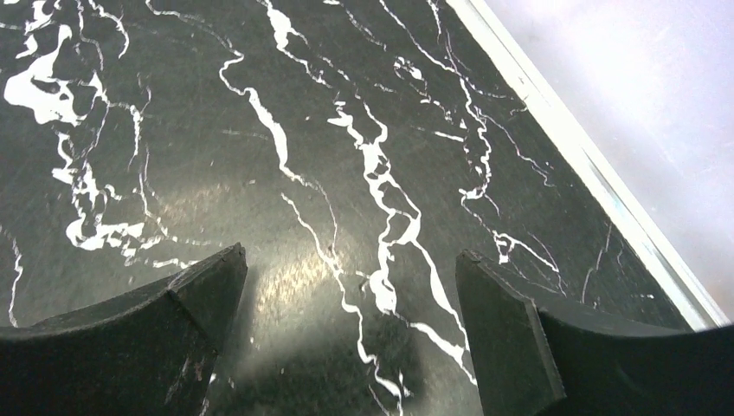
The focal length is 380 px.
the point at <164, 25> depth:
21 centimeters
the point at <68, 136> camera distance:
18 centimeters
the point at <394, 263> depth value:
19 centimeters
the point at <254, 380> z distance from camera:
16 centimeters
